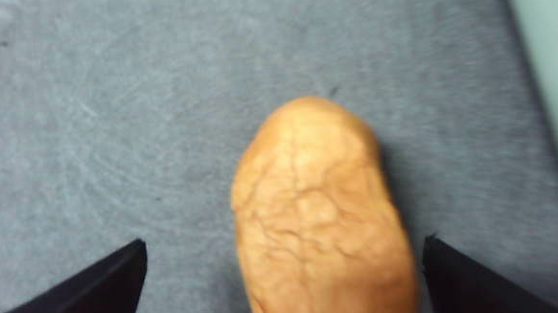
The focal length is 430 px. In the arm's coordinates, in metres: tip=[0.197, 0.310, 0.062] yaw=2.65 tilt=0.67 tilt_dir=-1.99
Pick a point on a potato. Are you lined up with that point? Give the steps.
Potato: pixel (325, 250)
Going straight down, the gripper lands at: (288, 252)
Error right in the image ≈ 0.010 m
Error up in the image ≈ 0.001 m
Image right, in the arm's axes = (cos(yaw), sin(yaw)) = (cos(2.65), sin(2.65)) = (-0.882, 0.472)
Image up, in the arm's axes = (-sin(yaw), cos(yaw)) = (-0.472, -0.882)
Move = error right × image right + error up × image up = 0.010 × (-0.882, 0.472) + 0.001 × (-0.472, -0.882) = (-0.009, 0.004) m
Goal = tip + move = (0.197, 0.310) + (-0.009, 0.004) = (0.188, 0.314) m
Length of the move = √((-0.009)² + 0.004²) = 0.010 m
Lined up (within 0.02 m)? 0.010 < 0.02, so yes
